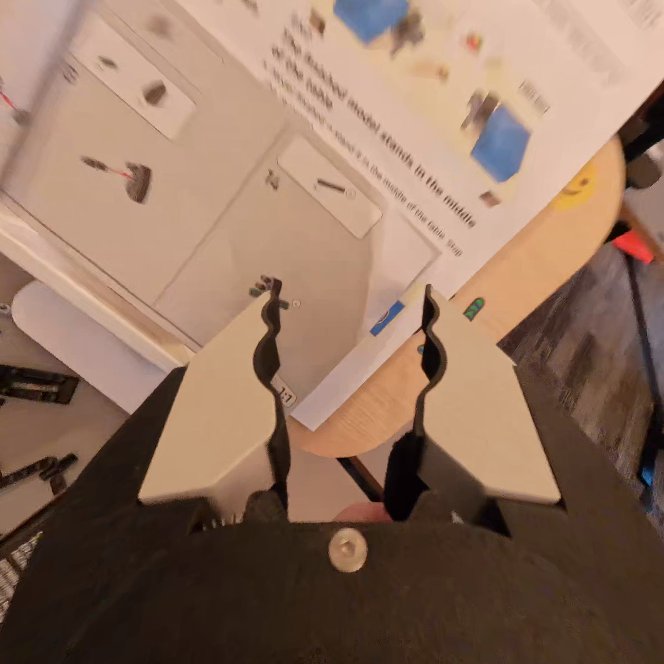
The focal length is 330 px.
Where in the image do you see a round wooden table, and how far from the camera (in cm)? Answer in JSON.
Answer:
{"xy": [511, 312], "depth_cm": 16.9}

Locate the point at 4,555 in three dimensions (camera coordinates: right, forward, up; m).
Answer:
(-0.116, 0.127, -0.079)

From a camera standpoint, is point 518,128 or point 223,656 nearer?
point 223,656

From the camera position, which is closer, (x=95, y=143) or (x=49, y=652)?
(x=49, y=652)

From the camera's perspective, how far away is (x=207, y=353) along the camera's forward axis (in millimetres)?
96

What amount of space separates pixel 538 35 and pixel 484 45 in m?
0.024

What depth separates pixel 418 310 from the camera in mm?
166

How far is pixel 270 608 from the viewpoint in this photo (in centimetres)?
4.5

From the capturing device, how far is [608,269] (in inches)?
86.39

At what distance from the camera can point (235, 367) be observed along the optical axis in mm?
91

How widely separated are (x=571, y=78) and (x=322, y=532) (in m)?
0.196

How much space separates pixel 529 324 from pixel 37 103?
1.944 meters

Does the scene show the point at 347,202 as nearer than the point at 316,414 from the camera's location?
Yes

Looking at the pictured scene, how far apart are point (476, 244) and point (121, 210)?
17.2 cm

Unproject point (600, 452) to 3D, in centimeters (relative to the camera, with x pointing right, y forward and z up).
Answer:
(5.6, 6.6, -2.5)

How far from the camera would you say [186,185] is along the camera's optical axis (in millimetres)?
159

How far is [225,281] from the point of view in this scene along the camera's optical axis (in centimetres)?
17.0

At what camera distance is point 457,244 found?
0.508 ft
